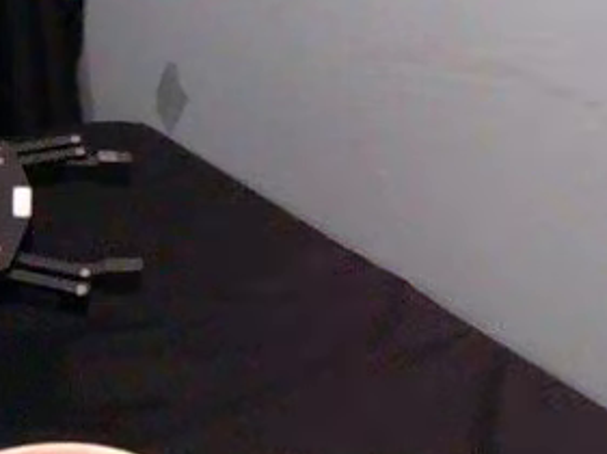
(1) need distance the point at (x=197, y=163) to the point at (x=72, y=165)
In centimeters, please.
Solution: around 38.6 cm
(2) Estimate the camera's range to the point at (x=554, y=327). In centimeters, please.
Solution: around 52.9 cm
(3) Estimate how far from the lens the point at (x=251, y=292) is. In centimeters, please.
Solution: around 61.6 cm
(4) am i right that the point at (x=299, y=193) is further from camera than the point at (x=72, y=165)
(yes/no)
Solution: yes
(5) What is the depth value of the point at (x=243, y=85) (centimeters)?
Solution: around 77.1 cm
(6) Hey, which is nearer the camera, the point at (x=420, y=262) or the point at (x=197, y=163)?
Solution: the point at (x=420, y=262)
